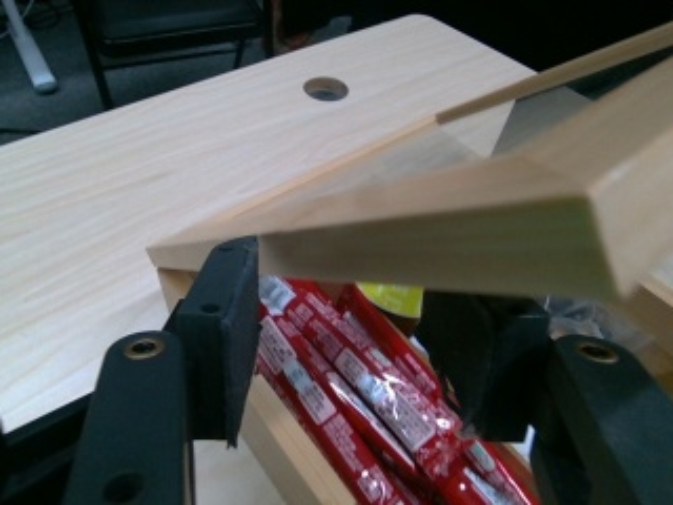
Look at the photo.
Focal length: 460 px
For this image, determine the depth of the surface at (261, 104). Answer in centimetres. Roughly is fine. Leave out the unit. Answer: 47
Which has the larger distance to the camera, the surface at (284, 388) or the surface at (45, 148)? Answer: surface at (45, 148)
From this vantage point, how far off is the surface at (379, 337)? Answer in centimetres. Roughly is fine. Leave out the unit. Answer: 23
the depth at the surface at (38, 375)? Answer in centimetres. Roughly is fine. Leave out the unit. Answer: 26
Camera distance of the surface at (404, 318)? Answer in centimetres. Roughly is fine. Leave out the unit. Answer: 23
Between the surface at (38, 375) and the surface at (379, 337), how far is it? Answer in centimetres. Roughly is fine. Leave out the unit. Answer: 21
i need the depth for the surface at (158, 81)
Answer in centimetres. Roughly is fine. Leave out the unit. Answer: 154
